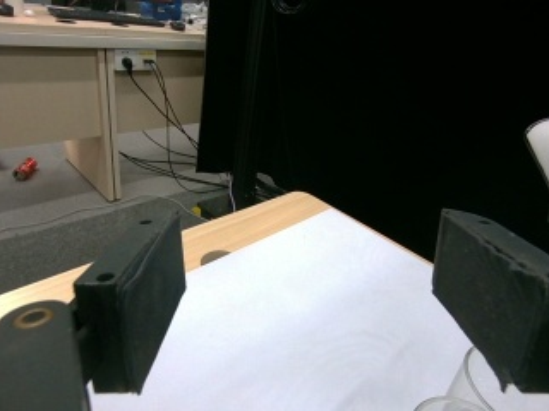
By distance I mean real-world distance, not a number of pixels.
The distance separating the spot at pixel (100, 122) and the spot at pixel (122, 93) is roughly 15.4 centimeters.
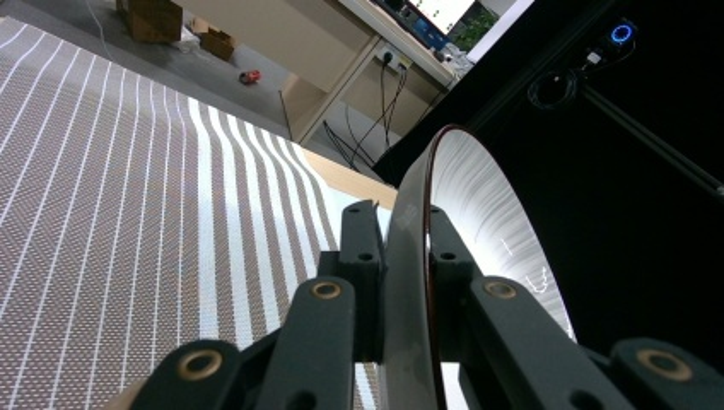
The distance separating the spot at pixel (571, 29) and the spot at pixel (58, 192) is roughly 160.3 centimeters.
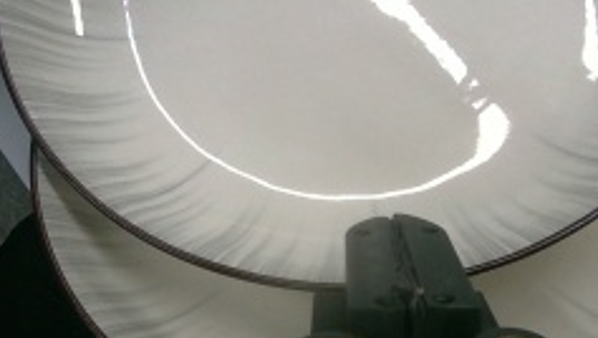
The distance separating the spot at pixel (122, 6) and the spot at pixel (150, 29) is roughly 1.1 centimeters.
